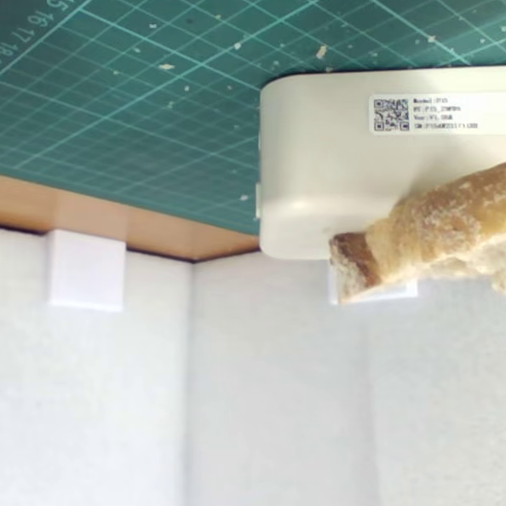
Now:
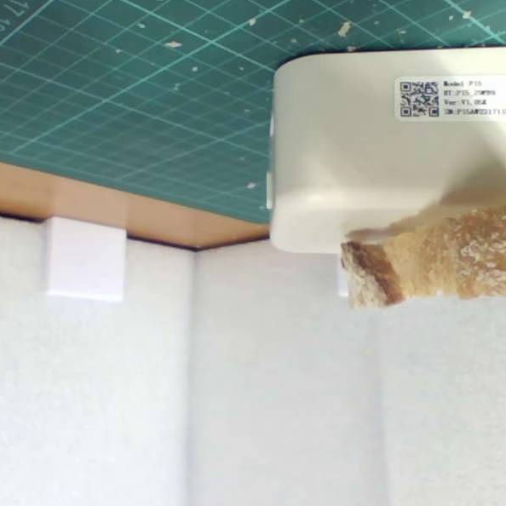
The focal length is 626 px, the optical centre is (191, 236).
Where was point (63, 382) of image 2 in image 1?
[64, 388]
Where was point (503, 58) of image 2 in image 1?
[467, 77]
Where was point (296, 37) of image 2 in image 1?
[278, 59]
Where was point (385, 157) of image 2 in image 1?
[360, 168]
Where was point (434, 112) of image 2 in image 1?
[404, 126]
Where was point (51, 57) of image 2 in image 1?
[55, 78]
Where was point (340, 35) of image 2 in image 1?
[318, 57]
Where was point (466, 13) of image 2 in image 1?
[431, 37]
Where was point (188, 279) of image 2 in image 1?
[186, 290]
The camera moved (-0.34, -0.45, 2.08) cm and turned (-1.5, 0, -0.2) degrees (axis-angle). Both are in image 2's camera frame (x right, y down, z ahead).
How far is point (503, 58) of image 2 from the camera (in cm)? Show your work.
Match in image 1: (467, 77)
Lens distortion: small
Without the rotation = (467, 77) rotated by (1.5, 0, 0.2) degrees = (470, 60)
Disparity in x = 470 − 503 = -33 px
Pixels from centre = 470 − 191 = 279 px
Depth = (focal length × move right − pixels from centre × move ahead) ÷ disparity = (626 × (-0.34) − 279 × 2.08) ÷ (-33) = (-212.84 − 580.32) ÷ (-33) = -793.16 ÷ (-33) = 24.0 cm
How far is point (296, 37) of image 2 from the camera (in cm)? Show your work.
Match in image 1: (278, 59)
Lens distortion: small
Without the rotation = (278, 59) rotated by (1.5, 0, 0.2) degrees = (279, 41)
Disparity in x = 279 − 296 = -17 px
Pixels from centre = 279 − 191 = 88 px
Depth = (focal length × move right − pixels from centre × move ahead) ÷ disparity = (626 × (-0.34) − 88 × 2.08) ÷ (-17) = (-212.84 − 183.04) ÷ (-17) = -395.88 ÷ (-17) = 23.3 cm
